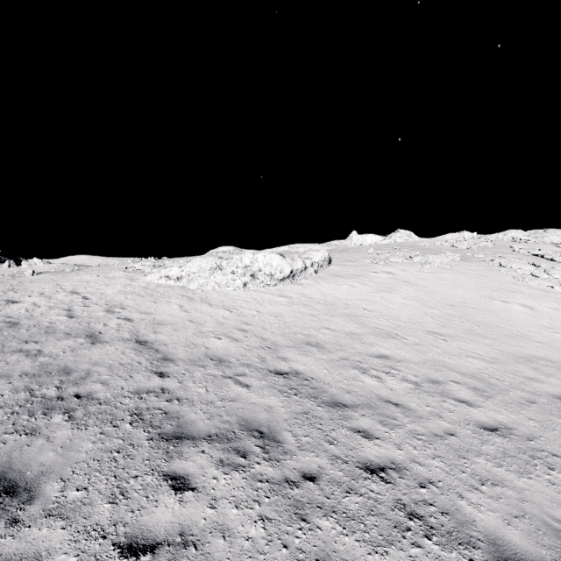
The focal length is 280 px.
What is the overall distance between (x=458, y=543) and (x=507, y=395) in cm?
671

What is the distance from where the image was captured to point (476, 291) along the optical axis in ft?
65.7

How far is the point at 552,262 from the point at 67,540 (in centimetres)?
3931

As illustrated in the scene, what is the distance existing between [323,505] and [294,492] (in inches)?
20.4

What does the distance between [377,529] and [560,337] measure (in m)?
16.1

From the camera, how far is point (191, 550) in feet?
12.1

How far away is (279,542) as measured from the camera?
3936 mm

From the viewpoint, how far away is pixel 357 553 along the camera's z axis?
3.90 m

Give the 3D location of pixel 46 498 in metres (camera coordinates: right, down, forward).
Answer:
(-3.48, 3.25, 4.18)

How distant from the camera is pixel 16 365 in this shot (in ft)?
27.1

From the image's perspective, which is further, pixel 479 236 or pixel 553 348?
pixel 479 236

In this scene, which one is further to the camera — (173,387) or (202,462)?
(173,387)

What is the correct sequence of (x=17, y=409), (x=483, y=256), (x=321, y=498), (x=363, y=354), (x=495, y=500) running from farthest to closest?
(x=483, y=256), (x=363, y=354), (x=17, y=409), (x=495, y=500), (x=321, y=498)

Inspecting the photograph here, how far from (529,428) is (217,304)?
1419cm

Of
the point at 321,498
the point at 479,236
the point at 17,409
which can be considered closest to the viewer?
the point at 321,498

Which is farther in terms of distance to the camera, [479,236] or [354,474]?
[479,236]

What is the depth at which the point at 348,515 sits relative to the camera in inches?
175

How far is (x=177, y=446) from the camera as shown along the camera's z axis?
18.1 ft

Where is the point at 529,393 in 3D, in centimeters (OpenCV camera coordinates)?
(831, 375, 934)

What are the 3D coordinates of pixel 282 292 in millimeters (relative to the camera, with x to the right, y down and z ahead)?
(153, 824, 19531)

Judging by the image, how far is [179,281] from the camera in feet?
69.3

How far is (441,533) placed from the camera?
437cm

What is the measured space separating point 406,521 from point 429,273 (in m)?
22.2
